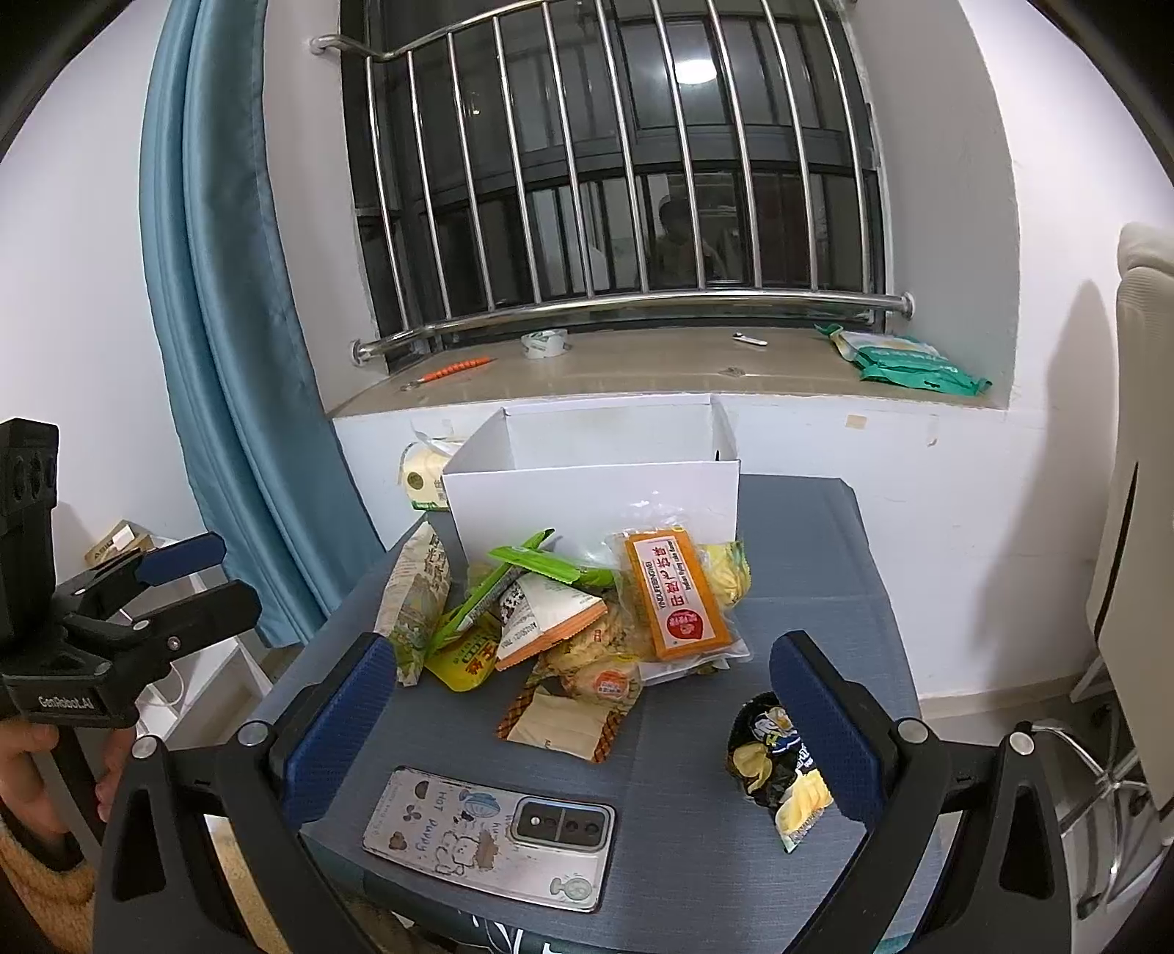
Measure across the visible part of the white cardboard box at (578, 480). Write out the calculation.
Real size: about 27.8 cm
Opposite edges: (446, 490), (739, 468)
Size in the image = sqrt((739 - 446)^2 + (490 - 468)^2) = 294 px
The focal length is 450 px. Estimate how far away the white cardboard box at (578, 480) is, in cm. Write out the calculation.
Depth = focal length * real size / size in the image = 450 * 27.8 / 294 = 42.6 cm
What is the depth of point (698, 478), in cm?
38.8
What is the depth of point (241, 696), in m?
0.844
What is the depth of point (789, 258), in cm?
81.1
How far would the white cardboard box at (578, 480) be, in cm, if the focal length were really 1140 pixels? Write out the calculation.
Depth = focal length * real size / size in the image = 1140 * 27.8 / 294 = 107.8 cm
